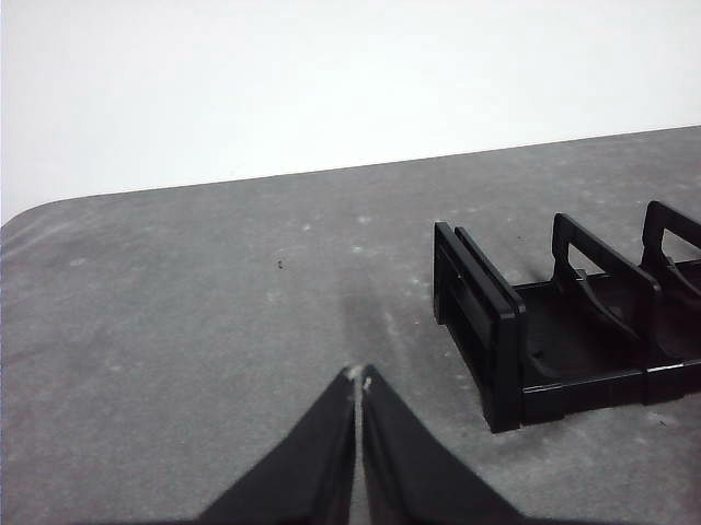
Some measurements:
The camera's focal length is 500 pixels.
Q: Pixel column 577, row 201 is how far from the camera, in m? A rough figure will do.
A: 0.55 m
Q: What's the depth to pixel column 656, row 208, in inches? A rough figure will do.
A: 14 in
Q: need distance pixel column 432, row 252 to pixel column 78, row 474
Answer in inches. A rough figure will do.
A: 13 in
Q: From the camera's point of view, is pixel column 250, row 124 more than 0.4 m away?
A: yep
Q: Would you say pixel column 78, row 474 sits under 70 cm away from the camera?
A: yep
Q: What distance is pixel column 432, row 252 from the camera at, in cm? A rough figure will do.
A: 47 cm
